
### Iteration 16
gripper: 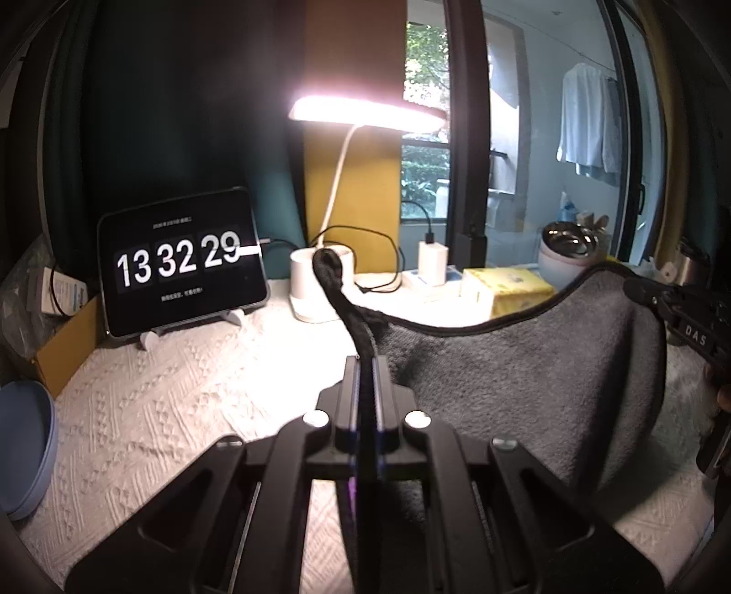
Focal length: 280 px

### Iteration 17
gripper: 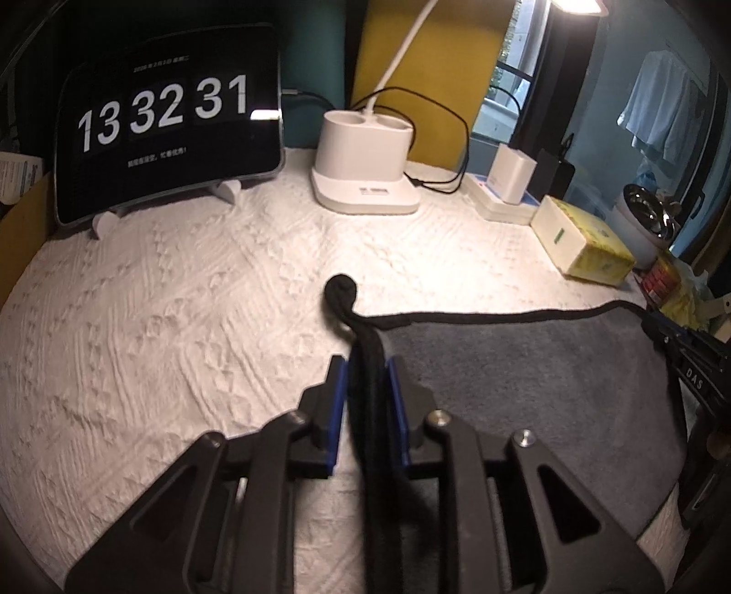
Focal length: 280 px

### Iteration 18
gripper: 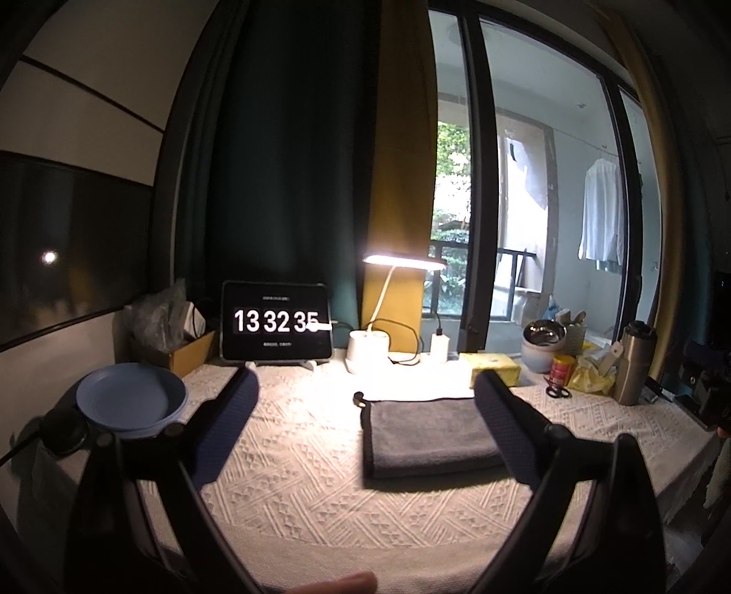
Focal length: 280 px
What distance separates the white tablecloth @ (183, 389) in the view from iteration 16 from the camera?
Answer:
approximately 0.231 metres
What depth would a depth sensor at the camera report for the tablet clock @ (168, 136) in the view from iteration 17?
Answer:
approximately 0.178 metres
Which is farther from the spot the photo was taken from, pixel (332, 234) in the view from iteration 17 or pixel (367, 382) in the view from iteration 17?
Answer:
pixel (332, 234) in the view from iteration 17
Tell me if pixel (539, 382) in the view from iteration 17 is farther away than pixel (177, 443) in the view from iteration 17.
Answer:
yep
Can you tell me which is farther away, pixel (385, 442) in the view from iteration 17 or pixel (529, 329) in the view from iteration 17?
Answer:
pixel (529, 329) in the view from iteration 17
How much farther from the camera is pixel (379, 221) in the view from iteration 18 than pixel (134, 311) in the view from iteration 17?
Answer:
0.466 metres
